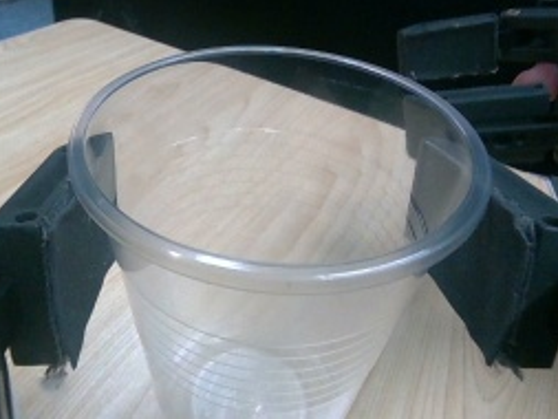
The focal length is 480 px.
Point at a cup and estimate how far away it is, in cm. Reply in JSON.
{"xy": [301, 181], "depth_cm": 14.9}
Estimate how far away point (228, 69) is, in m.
0.130
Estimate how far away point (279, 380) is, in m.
0.081
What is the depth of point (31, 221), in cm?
7.1
